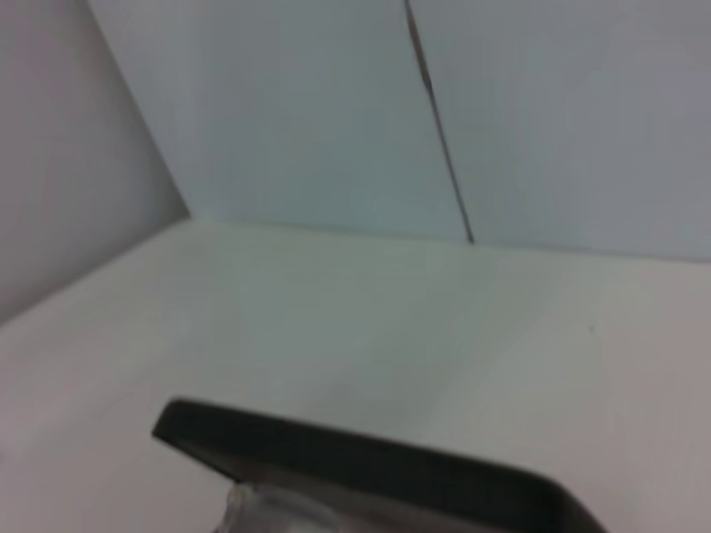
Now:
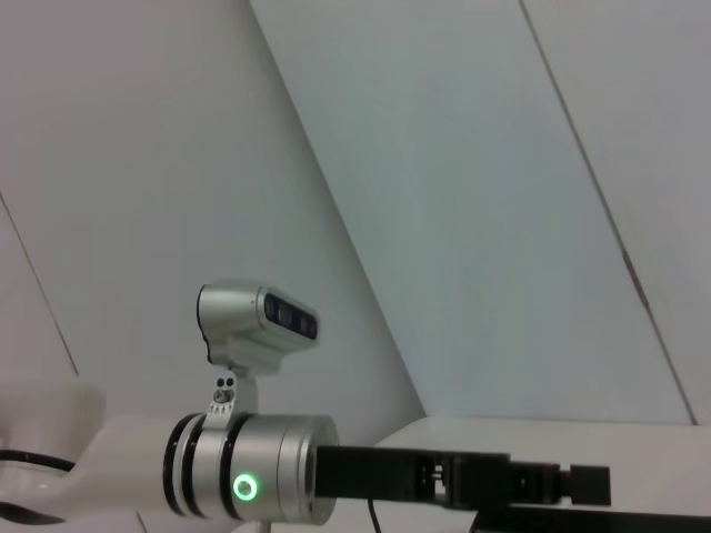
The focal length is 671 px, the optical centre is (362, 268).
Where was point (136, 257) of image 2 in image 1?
out of view
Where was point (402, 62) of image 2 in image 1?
out of view
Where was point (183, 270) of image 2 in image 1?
out of view
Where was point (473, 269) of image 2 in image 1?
[235, 53]
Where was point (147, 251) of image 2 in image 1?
out of view
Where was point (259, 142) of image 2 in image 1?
out of view
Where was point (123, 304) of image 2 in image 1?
out of view
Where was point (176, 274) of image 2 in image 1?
out of view
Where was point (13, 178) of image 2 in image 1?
out of view
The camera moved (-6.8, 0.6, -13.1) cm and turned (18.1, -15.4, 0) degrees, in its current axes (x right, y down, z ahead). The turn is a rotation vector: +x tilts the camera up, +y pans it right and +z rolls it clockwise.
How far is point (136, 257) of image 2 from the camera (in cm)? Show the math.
Same point in image 1: out of view, so can't triangulate
Estimated depth ≈ 78.2 cm
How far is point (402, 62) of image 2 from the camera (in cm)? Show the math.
Same point in image 1: out of view, so can't triangulate
Estimated depth ≈ 70.4 cm
